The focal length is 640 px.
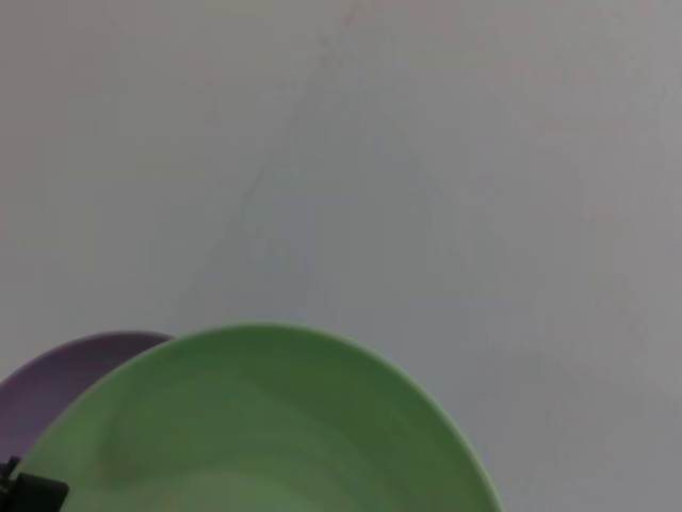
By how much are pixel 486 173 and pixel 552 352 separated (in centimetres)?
16.9

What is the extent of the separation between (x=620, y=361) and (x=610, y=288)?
0.060 metres

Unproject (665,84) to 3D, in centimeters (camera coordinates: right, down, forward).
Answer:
(28.1, -15.3, 57.8)

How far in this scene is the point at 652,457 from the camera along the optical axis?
48.8cm

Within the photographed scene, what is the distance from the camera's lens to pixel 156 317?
0.595 m

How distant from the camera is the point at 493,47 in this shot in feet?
2.033

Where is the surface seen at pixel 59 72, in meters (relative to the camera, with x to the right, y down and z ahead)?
(-0.293, -0.188, 0.660)

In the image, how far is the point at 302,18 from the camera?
2.170ft

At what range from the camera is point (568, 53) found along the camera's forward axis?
0.604 metres

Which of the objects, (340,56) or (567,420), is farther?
(340,56)

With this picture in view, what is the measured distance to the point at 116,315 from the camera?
59.9cm

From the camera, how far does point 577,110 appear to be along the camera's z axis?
0.587 m

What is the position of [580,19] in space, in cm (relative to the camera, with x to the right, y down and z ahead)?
(21.7, -22.3, 61.0)

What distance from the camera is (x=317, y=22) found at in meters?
0.658

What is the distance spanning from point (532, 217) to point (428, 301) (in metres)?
0.117

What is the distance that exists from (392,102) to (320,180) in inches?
4.07

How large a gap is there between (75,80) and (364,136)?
0.301 meters

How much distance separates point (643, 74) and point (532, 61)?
9.7 cm

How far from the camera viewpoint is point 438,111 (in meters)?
0.612
